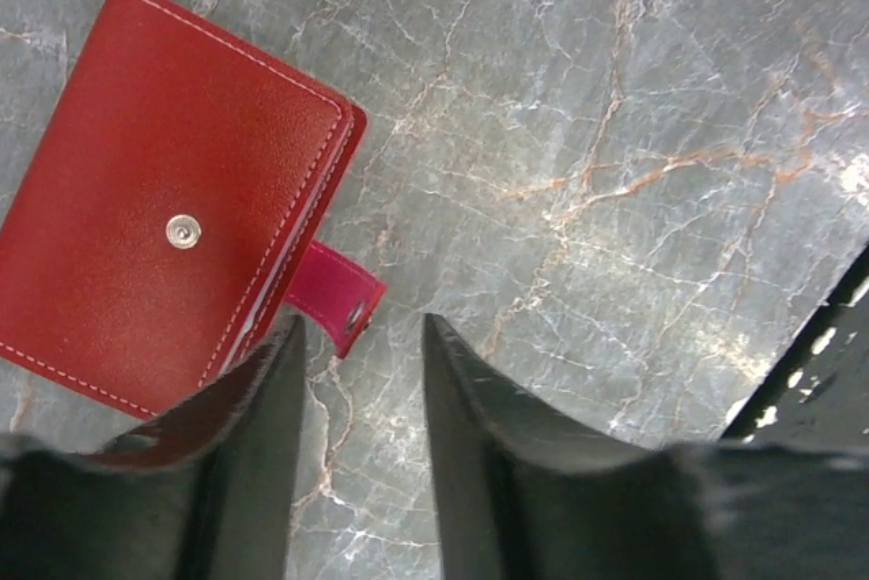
What width must the gripper clear to close on the red cover?
Around 101 mm
Please report the distance between the lens and the red cover.
Around 153 mm
